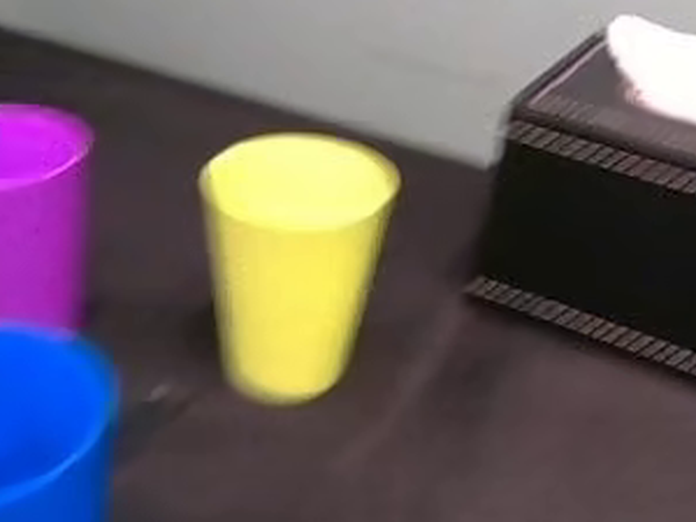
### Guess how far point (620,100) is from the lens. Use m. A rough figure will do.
Roughly 0.38 meters

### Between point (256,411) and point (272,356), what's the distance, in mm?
Roughly 23 millimeters

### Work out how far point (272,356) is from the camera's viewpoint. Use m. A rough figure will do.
Roughly 0.33 meters

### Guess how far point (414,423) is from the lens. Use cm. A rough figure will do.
Roughly 34 centimeters

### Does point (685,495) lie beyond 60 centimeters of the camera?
No

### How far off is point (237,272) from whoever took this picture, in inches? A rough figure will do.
Roughly 12 inches

